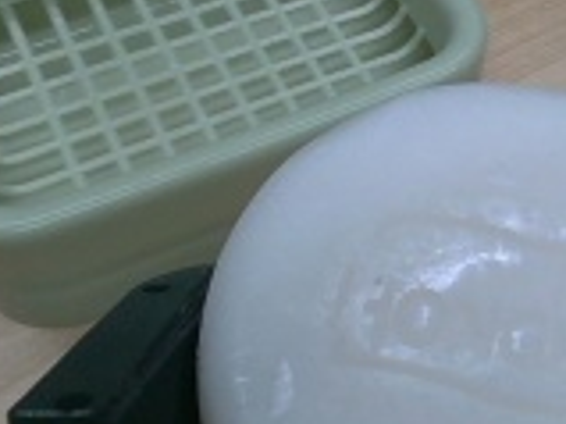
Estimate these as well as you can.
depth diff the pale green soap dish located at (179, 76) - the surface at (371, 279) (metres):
0.12
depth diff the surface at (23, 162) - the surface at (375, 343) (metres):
0.11
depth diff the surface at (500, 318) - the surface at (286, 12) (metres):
-0.13
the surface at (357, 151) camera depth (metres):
0.08
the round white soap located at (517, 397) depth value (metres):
0.07
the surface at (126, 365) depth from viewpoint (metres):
0.07
